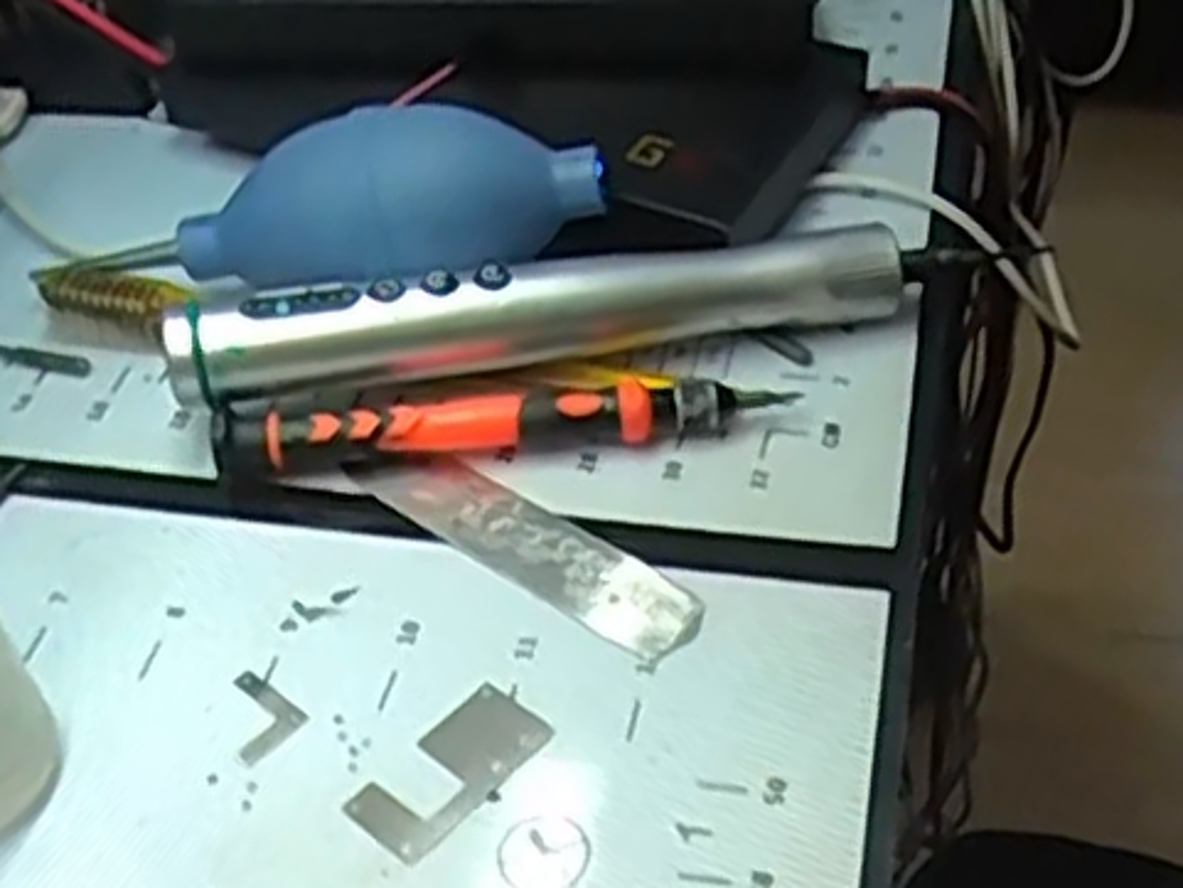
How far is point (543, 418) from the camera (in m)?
0.332
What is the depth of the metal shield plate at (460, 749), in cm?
28.3
